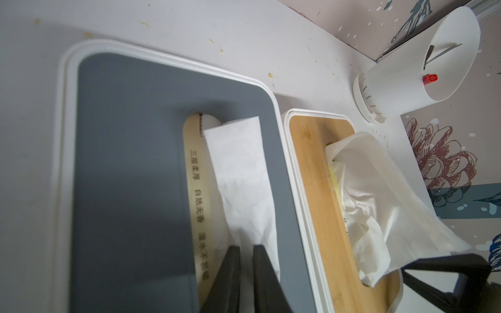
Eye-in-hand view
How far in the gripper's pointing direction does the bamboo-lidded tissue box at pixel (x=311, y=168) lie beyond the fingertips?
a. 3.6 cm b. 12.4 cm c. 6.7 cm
c.
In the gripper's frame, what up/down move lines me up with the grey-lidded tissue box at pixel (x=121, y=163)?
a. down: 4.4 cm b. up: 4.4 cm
b.
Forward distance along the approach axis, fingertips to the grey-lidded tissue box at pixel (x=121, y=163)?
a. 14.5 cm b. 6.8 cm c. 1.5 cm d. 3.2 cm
c.
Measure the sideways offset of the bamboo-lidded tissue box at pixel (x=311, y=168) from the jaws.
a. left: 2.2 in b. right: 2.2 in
b.
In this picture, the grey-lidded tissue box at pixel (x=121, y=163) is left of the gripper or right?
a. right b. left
b.
